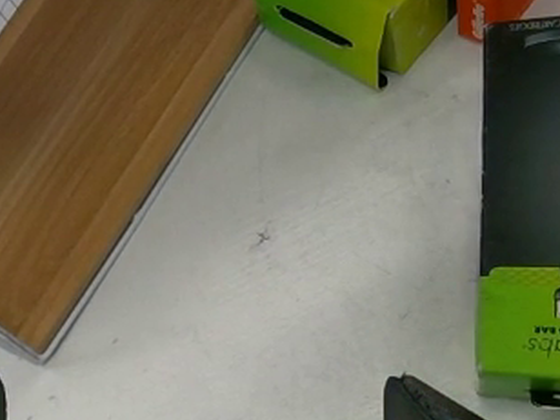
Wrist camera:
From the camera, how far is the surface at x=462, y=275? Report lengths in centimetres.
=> Somewhere near 38.4 cm.
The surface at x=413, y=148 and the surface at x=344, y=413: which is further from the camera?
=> The more distant is the surface at x=413, y=148.
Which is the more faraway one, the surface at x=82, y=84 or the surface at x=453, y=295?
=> The surface at x=82, y=84 is further away.
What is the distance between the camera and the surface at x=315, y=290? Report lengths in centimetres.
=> Depth: 40.1 cm.
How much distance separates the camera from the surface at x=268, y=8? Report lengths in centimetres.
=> The camera is 45.9 cm from the surface at x=268, y=8.
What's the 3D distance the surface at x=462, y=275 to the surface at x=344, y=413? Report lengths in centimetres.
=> It comes to 9.6 cm.
